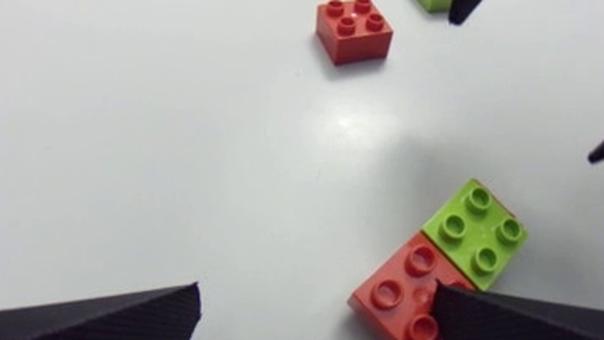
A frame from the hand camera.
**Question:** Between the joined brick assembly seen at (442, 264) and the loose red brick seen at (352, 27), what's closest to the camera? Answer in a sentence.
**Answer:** Of the joined brick assembly seen at (442, 264) and the loose red brick seen at (352, 27), the camera is closer to the joined brick assembly.

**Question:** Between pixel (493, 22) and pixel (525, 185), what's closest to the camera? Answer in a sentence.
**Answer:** Of pixel (493, 22) and pixel (525, 185), the camera is closer to pixel (525, 185).

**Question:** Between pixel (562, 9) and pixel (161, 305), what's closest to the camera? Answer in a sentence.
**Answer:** Of pixel (562, 9) and pixel (161, 305), the camera is closer to pixel (161, 305).

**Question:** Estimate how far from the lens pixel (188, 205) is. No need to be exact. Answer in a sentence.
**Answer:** The picture puts pixel (188, 205) at a depth of 16 cm.

